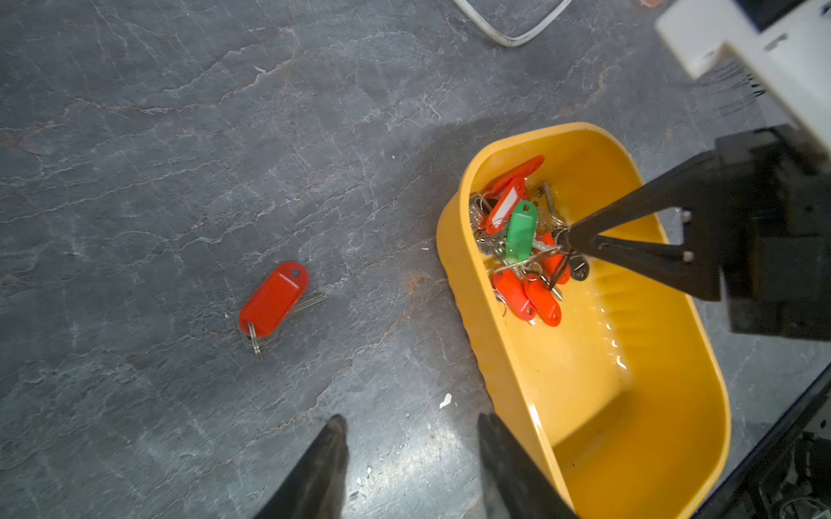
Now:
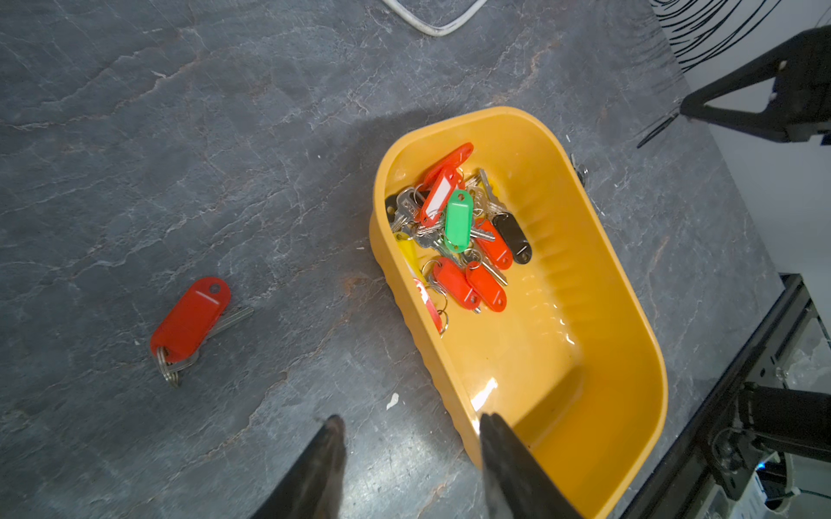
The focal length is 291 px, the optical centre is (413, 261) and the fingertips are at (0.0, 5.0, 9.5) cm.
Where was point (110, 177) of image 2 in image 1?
[214, 161]
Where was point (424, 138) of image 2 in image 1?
[506, 148]
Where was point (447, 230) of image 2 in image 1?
[510, 240]
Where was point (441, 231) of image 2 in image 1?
[503, 239]
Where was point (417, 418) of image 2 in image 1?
[467, 420]
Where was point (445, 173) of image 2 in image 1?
[514, 183]
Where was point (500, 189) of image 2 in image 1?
[563, 203]
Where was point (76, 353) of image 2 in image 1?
[177, 318]
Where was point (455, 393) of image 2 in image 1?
[522, 401]
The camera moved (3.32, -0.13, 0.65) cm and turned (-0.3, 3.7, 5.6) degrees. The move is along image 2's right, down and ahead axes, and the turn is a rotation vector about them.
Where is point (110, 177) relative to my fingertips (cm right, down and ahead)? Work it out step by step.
In image 1: (214, 161)
Lens distortion: small
With the camera's turn undone = (214, 161) rotated by (0.3, -3.7, -5.6) degrees = (175, 176)
Shift in x = 175 − 110 = 65 px
Pixels from centre = 175 − 413 = -238 px
Depth = (focal length × move right − pixels from centre × move ahead) / shift = (291 × 3.32 − (-238) × 0.65) / 65 = (966.12 − (-154.7)) / 65 = 1120.82 / 65 = 17.2 cm
Right of the camera ≈ -17.9 cm
Down from the camera ≈ -4.7 cm
From the fingertips = (right, down, depth) − fingertips = (-17.9, -4.7, 17.2) − (0.0, 5.0, 9.5) = (-17.9, -9.7, 7.7) cm
If I closed now, would that point be between the fingertips? no
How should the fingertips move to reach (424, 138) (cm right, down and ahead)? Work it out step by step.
In image 1: (506, 148)
Lens distortion: small
With the camera's turn undone = (506, 148) rotated by (0.3, -3.7, -5.6) degrees = (475, 141)
Shift in x = 475 − 424 = 51 px
Pixels from centre = 475 − 413 = 62 px
Depth = (focal length × move right − pixels from centre × move ahead) / shift = (291 × 3.32 − 62 × 0.65) / 51 = (966.12 − 40.3) / 51 = 925.82 / 51 = 18.2 cm
Right of the camera ≈ 0.7 cm
Down from the camera ≈ -7.2 cm
From the fingertips = (right, down, depth) − fingertips = (0.7, -7.2, 18.2) − (0.0, 5.0, 9.5) = (0.7, -12.2, 8.7) cm
If I closed now, would that point be between the fingertips? no
